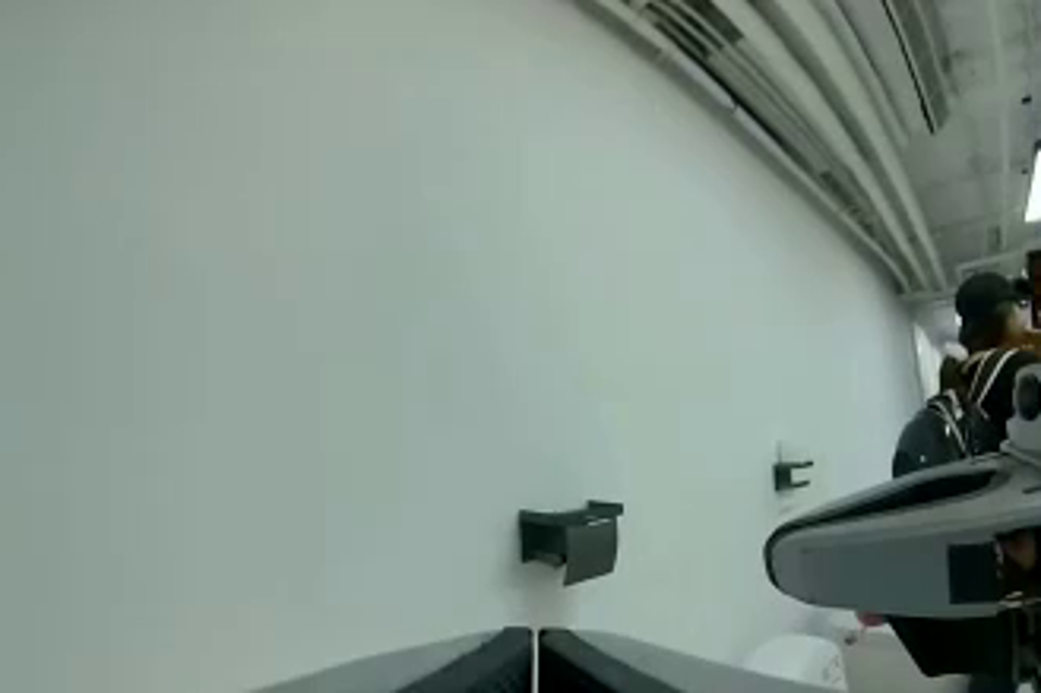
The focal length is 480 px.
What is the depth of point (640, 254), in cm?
117.1
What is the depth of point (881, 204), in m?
2.31
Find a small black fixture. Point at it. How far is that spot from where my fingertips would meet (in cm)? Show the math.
Where the fingertips would meet: pixel (558, 616), depth ≈ 11.0 cm
Small black fixture: pixel (571, 536), depth ≈ 77.1 cm
Ahead = object depth - fingertip depth = 77.1 - 11.0 = 66.1 cm
Right of the fingertips ≈ 6.7 cm
Down from the fingertips ≈ 17.8 cm
Distance = √(ahead² + right² + down²) = √(66.1² + 6.7² + 17.8²) = 68.8 cm
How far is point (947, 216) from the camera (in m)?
2.99
